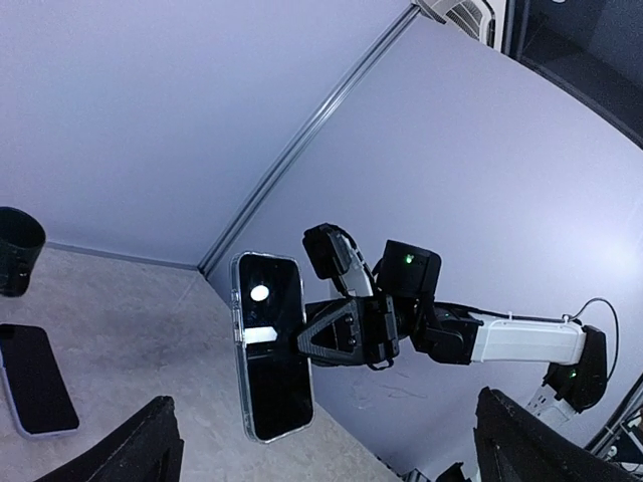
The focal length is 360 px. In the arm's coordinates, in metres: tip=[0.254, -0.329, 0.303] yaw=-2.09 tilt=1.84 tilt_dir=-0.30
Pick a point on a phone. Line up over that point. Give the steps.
Phone: at (268, 310)
Going straight down, the gripper lands: below the picture
Error right in the picture ~ -0.020 m
Error up in the picture ~ 0.175 m
Picture right, in the arm's axes = (cos(yaw), sin(yaw)) = (cos(-2.09), sin(-2.09)) = (-0.496, -0.868)
Picture up, in the arm's axes = (-sin(yaw), cos(yaw)) = (0.868, -0.496)
Move = error right * picture right + error up * picture up = -0.020 * (-0.496, -0.868) + 0.175 * (0.868, -0.496) = (0.162, -0.069) m
Target = tip + move = (0.254, -0.329) + (0.162, -0.069) = (0.416, -0.398) m
Distance to move = sqrt(0.162**2 + (-0.069)**2) = 0.176 m
Lined up already (within 0.02 m)? 0.176 >= 0.02, so no
